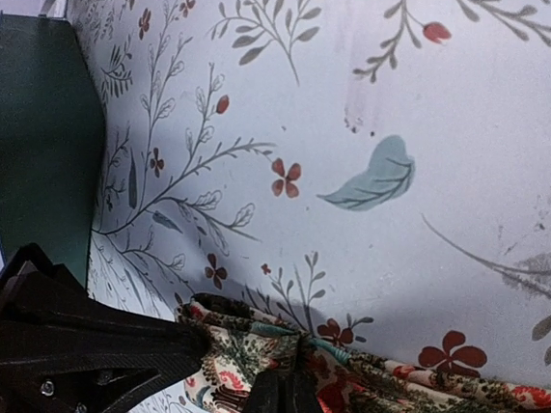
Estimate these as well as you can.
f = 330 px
- to reach the fabric near 379,402 do the jaws go right?
- yep
- distance from camera to the fabric near 379,402? Measure in centimeters.
- approx. 8cm
